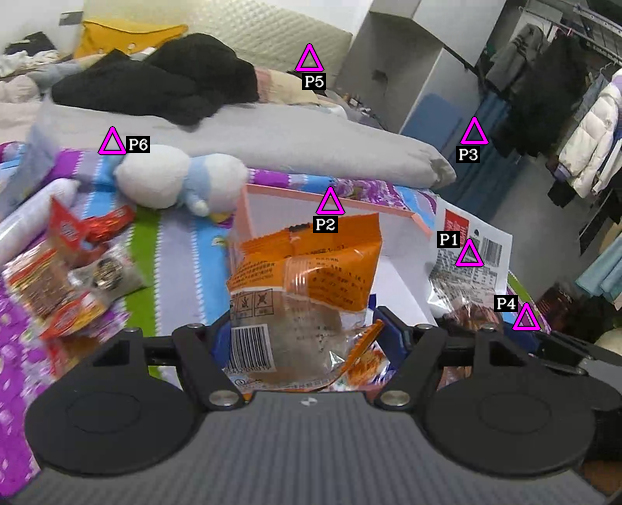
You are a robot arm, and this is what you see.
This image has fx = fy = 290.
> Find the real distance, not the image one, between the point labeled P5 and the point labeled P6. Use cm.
163.9 cm.
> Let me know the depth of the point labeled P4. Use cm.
62.3 cm.
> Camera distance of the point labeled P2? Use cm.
45.9 cm.
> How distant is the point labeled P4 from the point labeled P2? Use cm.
64.4 cm.
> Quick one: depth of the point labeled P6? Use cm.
46.6 cm.
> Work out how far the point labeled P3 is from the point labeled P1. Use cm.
245.8 cm.
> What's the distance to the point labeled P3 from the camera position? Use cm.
207.3 cm.
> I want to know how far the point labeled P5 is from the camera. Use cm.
166.9 cm.
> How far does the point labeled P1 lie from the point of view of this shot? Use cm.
21.2 cm.
